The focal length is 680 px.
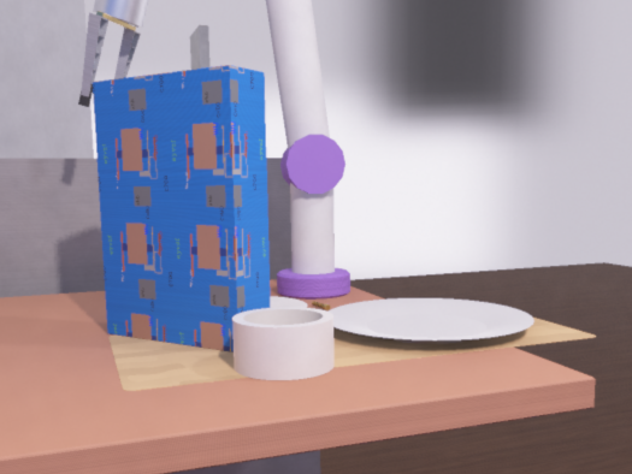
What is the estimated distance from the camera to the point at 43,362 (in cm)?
67.5

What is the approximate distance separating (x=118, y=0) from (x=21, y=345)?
0.48m

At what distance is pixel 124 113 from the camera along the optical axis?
2.464ft

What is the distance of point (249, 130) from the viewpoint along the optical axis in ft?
2.31

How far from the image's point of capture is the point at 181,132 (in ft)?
2.33

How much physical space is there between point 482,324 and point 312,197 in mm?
338

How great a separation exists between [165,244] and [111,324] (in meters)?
0.13

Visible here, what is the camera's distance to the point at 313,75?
1009mm

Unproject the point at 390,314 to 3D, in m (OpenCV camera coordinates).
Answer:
(0.095, 0.099, 0.860)

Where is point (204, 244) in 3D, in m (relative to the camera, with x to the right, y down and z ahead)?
(-0.116, 0.008, 0.709)

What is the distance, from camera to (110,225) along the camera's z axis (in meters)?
0.78

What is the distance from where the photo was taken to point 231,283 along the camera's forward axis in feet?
2.28

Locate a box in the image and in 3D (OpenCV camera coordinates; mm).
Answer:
(183, 202), at (-139, -36, 718)

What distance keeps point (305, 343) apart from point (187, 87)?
0.29 meters

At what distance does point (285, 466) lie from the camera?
133.0 centimetres

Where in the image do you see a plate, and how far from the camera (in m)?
(430, 320), 0.825 m
